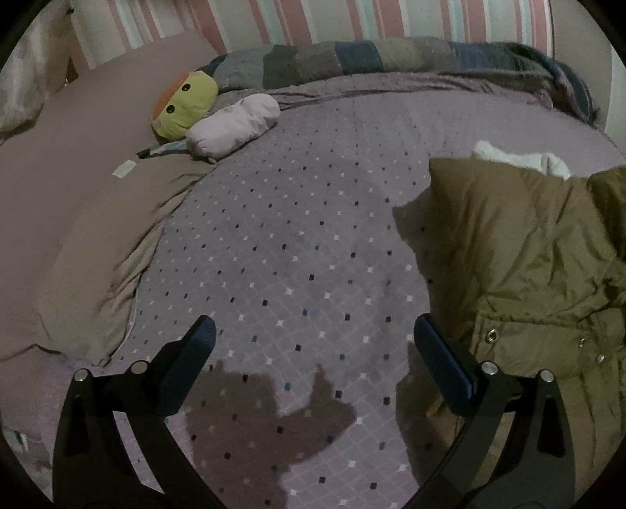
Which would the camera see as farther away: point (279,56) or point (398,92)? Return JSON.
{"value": "point (279,56)"}
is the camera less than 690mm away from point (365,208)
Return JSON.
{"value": true}
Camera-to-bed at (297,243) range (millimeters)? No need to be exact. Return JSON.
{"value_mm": 350}
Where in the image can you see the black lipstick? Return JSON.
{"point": null}
